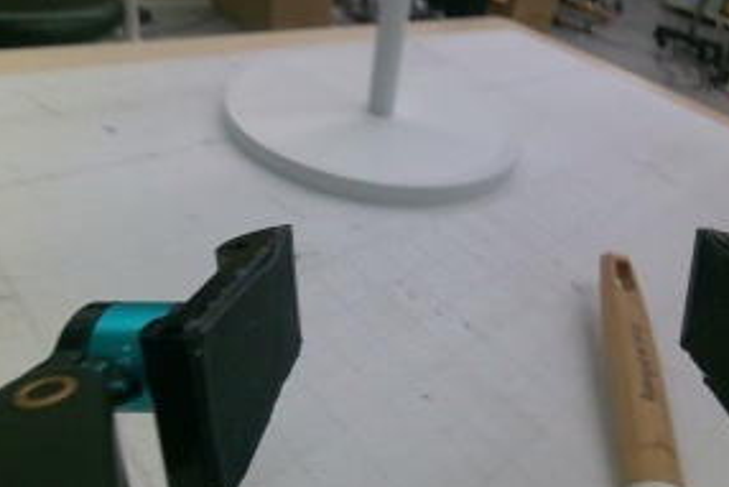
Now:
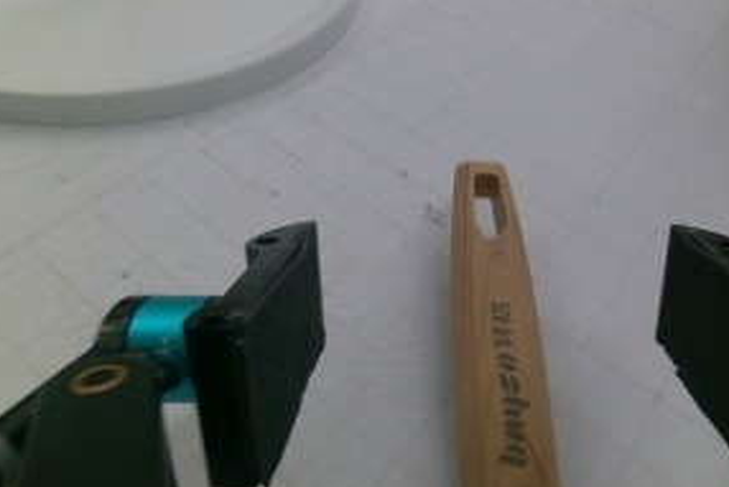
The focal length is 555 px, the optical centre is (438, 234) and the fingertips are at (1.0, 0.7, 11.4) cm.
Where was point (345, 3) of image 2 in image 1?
[513, 161]
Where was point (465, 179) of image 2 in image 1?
[608, 262]
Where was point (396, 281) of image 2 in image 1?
[558, 318]
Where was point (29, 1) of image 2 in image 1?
[327, 128]
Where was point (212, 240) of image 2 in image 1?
[446, 275]
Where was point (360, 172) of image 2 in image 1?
[530, 256]
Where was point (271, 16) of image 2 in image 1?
[470, 160]
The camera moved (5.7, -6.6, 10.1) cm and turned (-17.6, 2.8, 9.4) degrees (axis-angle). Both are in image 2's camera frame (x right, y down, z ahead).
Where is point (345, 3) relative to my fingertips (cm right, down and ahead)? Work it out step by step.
Same point in image 1: (513, 161)
Lens distortion: small
With the camera's turn undone = (513, 161) rotated by (17.6, -2.8, -9.4) degrees = (462, -35)
Shift in x = 462 - 345 = 117 px
Pixels from centre = 462 - 438 = 24 px
Depth = (focal length * move right - pixels from centre * move ahead) / shift = (555 * 5.7 - 24 * 10.1) / 117 = (3163.5 - 242.4) / 117 = 2921.1 / 117 = 25.0 cm
Right of the camera = (x - centre x) * depth / focal length = (345 - 438) * 25.0 / 555 = -4.2 cm
Down from the camera = (y - centre y) * depth / focal length = (3 - 234) * 25.0 / 555 = -10.4 cm
Offset = (right, down, depth) - fingertips = (-4.2, -10.4, 25.0) - (1.0, 0.7, 11.4) = (-5.2, -11.1, 13.6) cm
Would the fingertips close on that exact spot? no
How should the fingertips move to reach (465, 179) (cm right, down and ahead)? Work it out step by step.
Same point in image 1: (608, 262)
Lens distortion: small
With the camera's turn undone = (608, 262) rotated by (17.6, -2.8, -9.4) degrees = (573, 63)
Shift in y = 63 - 179 = -116 px
Pixels from centre = 63 - 234 = -171 px
Depth = (focal length * move down - pixels from centre * move ahead) / shift = (555 * (-6.6) - (-171) * 10.1) / (-116) = (-3663 - (-1727.1)) / (-116) = -1935.9 / (-116) = 16.7 cm
Right of the camera = (x - centre x) * depth / focal length = (465 - 438) * 16.7 / 555 = 0.8 cm
Down from the camera = (y - centre y) * depth / focal length = (179 - 234) * 16.7 / 555 = -1.7 cm
Offset = (right, down, depth) - fingertips = (0.8, -1.7, 16.7) - (1.0, 0.7, 11.4) = (-0.2, -2.4, 5.3) cm
Would the fingertips close on that exact spot? no
